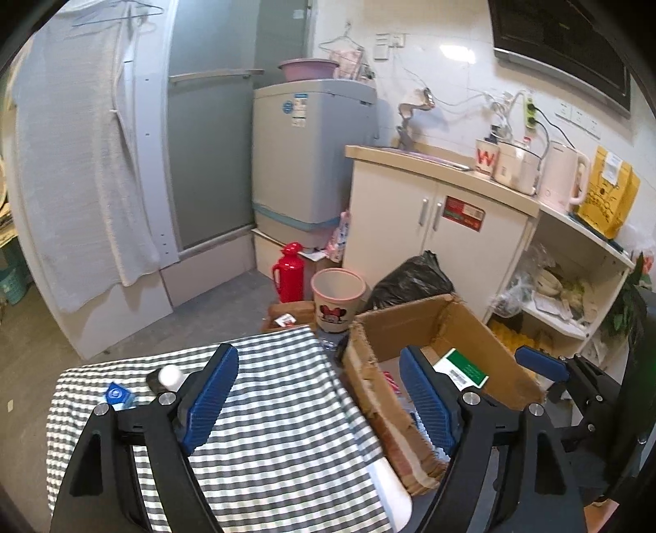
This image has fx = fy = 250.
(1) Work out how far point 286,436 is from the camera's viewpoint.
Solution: 309 millimetres
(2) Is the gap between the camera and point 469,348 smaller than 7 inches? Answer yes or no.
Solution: no
